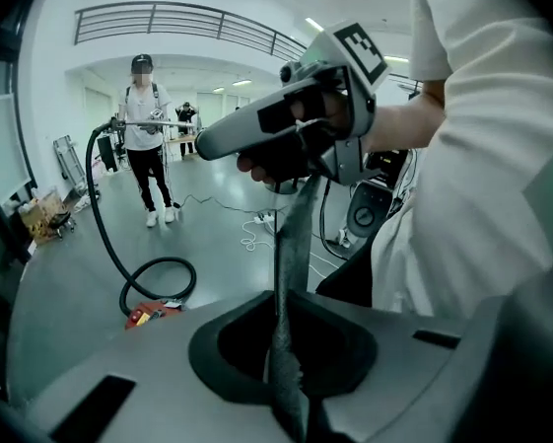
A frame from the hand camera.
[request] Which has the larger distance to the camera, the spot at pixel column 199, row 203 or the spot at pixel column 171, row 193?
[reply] The spot at pixel column 199, row 203.
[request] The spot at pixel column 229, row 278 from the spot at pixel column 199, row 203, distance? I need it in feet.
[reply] Approximately 3.9ft.
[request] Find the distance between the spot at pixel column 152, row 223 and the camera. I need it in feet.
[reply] Approximately 4.4ft.
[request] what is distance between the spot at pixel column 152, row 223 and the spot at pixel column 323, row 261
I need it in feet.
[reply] Approximately 6.0ft.
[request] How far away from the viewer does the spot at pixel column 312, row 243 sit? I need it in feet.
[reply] Approximately 5.1ft.
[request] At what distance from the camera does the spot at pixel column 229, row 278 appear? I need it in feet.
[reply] Approximately 3.6ft.
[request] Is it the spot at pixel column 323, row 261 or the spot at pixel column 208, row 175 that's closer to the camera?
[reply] The spot at pixel column 323, row 261.
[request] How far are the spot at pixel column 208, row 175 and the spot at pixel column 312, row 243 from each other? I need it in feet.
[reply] Approximately 7.4ft.
